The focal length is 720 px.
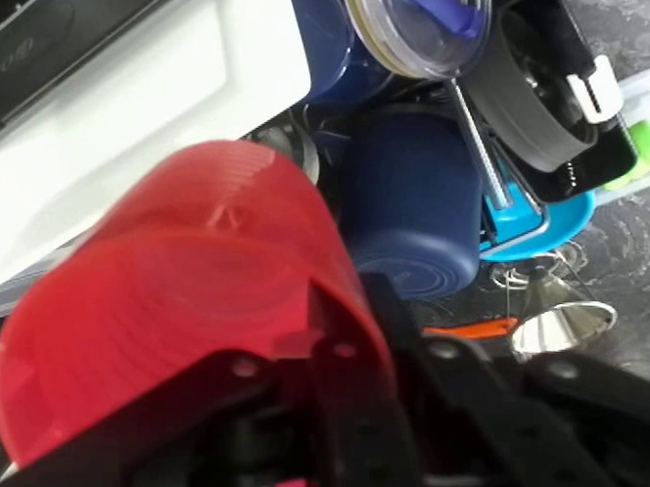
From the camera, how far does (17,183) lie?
33.7 cm

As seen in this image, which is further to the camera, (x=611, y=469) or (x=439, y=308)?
(x=439, y=308)

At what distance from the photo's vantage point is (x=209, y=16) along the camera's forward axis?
0.998 ft

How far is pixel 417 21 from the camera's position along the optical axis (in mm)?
312

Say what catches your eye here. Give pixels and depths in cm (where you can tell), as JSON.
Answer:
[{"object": "cup", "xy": [189, 288]}, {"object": "black dish rack", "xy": [33, 53], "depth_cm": 36.1}]

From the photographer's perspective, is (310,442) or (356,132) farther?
(356,132)

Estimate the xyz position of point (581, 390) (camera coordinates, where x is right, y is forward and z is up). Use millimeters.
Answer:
(41, 123, -24)

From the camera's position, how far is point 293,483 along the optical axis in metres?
0.127

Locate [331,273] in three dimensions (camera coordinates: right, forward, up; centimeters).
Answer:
(0.1, 14.0, -0.6)

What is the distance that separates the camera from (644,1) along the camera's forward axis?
559 millimetres

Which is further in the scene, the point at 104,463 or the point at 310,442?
the point at 310,442

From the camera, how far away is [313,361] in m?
0.124

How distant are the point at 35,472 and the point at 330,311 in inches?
2.80

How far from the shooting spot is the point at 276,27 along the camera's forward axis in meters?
0.269

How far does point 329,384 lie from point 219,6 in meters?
0.228

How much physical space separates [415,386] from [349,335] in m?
0.015

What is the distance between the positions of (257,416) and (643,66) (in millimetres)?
589

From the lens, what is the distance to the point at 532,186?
0.471 meters
